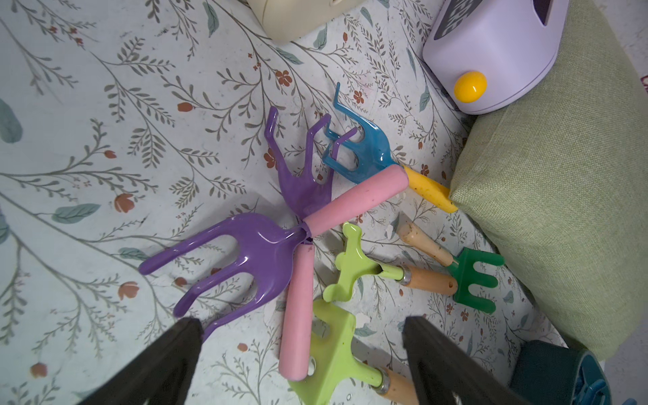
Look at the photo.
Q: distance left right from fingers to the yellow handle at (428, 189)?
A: right 14.1 cm
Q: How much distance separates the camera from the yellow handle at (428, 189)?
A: about 26.4 cm
